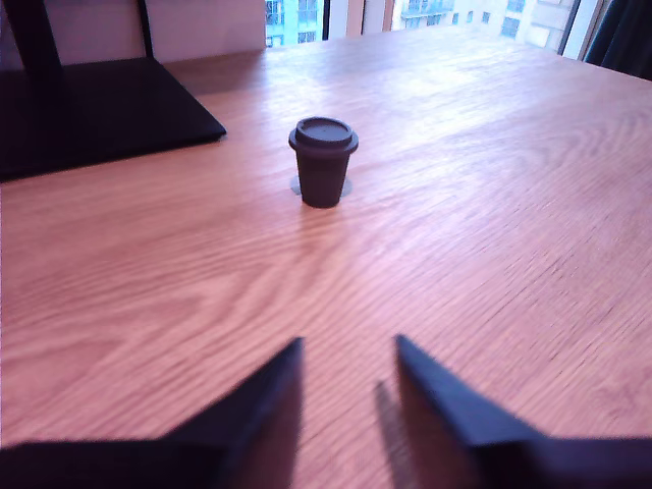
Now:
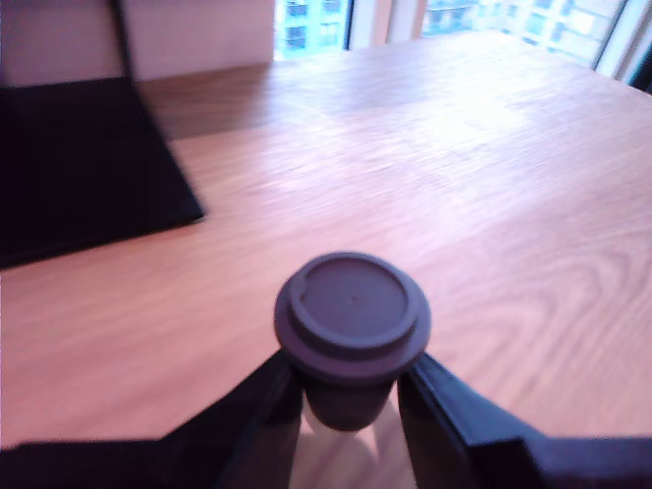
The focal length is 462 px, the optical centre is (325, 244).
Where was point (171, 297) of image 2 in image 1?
[209, 178]
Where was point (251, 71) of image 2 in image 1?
[247, 55]
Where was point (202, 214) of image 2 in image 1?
[224, 132]
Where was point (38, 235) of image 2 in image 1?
[104, 145]
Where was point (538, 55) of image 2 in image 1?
[486, 39]
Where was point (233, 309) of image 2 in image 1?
[255, 183]
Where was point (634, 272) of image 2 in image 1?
[553, 157]
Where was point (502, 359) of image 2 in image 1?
[452, 202]
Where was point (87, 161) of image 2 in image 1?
[129, 105]
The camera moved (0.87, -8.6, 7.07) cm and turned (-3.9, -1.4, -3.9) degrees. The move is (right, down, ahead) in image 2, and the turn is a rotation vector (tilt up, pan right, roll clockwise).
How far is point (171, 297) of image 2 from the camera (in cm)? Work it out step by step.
Match in image 1: (209, 178)
Lens distortion: small
With the camera's turn undone = (209, 178) rotated by (3.9, 1.4, 3.9) degrees = (225, 139)
Disparity in y = 139 − 297 = -158 px
Pixels from centre = 139 − 244 = -105 px
Depth = (focal length × move down − pixels from centre × move ahead) / disparity = (462 × (-8.6) − (-105) × 7.07) / (-158) = (-3973.2 − (-742.35)) / (-158) = -3230.85 / (-158) = 20.4 cm
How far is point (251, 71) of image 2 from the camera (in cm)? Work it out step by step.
Match in image 1: (247, 55)
Lens distortion: small
With the camera's turn undone = (247, 55) rotated by (3.9, 1.4, 3.9) degrees = (271, 13)
Disparity in y = 13 − 71 = -58 px
Pixels from centre = 13 − 244 = -231 px
Depth = (focal length × move down − pixels from centre × move ahead) / disparity = (462 × (-8.6) − (-231) × 7.07) / (-58) = (-3973.2 − (-1633.17)) / (-58) = -2340.03 / (-58) = 40.3 cm
